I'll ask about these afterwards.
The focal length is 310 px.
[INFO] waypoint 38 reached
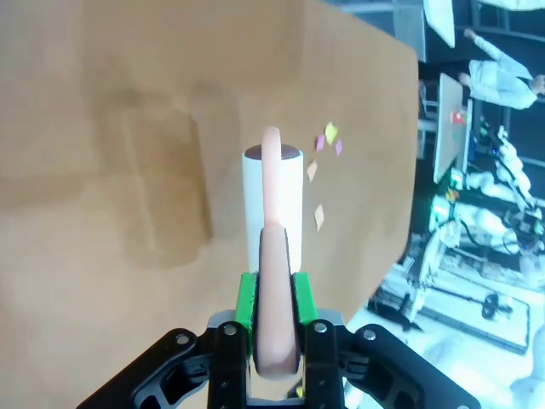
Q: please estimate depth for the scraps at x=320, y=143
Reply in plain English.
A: From where the picture was taken, the scraps at x=320, y=143 is about 39.5cm away.
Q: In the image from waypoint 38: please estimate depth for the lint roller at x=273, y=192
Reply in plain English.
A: The z-distance from the camera to the lint roller at x=273, y=192 is 16.4cm.
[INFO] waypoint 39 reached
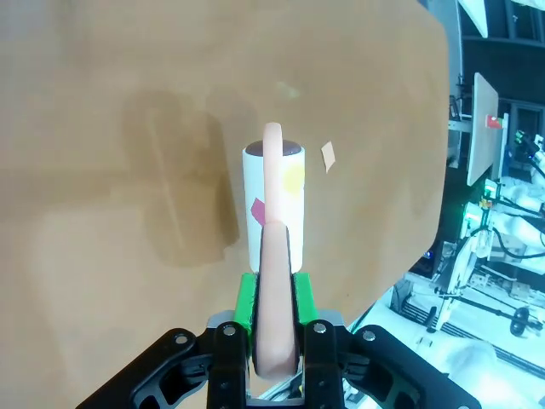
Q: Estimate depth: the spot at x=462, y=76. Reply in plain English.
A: In camera coordinates, the spot at x=462, y=76 has a depth of 359.5cm.
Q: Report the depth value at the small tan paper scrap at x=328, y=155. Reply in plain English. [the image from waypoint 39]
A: From the lens, the small tan paper scrap at x=328, y=155 is about 35.5cm away.
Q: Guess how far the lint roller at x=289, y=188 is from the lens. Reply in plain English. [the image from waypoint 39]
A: The distance from the camera to the lint roller at x=289, y=188 is 17.9cm.
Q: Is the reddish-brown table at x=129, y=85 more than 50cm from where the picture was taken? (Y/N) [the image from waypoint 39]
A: N
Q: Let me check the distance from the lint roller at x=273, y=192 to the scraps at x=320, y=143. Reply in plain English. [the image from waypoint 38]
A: The segment joining the lint roller at x=273, y=192 and the scraps at x=320, y=143 has a length of 25.1cm.
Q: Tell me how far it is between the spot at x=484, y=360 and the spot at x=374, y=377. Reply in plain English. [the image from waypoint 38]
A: As the crow flies, the spot at x=484, y=360 to the spot at x=374, y=377 is 380.4cm.
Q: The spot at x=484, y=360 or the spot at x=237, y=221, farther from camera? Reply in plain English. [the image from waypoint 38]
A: Ranking the spot at x=484, y=360 and the spot at x=237, y=221 by depth, the farther comes out as the spot at x=484, y=360.
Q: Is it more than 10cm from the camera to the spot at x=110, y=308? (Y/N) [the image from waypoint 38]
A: Y
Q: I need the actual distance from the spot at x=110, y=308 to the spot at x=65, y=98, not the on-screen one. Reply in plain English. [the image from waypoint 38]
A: The segment joining the spot at x=110, y=308 and the spot at x=65, y=98 has a length of 15.5cm.
